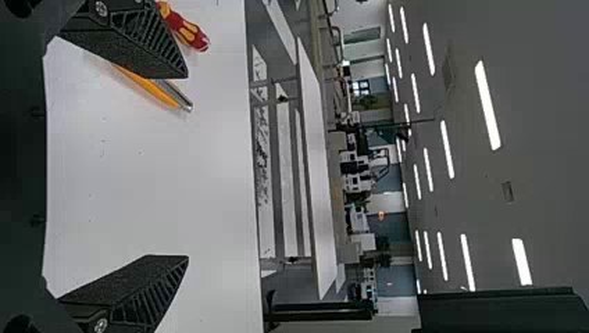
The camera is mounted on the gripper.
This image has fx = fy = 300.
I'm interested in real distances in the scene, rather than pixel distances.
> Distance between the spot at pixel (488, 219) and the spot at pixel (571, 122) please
252 cm
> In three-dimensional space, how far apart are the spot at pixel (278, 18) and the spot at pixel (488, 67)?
297 cm
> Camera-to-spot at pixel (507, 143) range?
371 cm
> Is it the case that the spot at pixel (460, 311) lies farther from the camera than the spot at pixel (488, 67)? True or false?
false
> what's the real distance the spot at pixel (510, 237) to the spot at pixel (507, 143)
127 cm
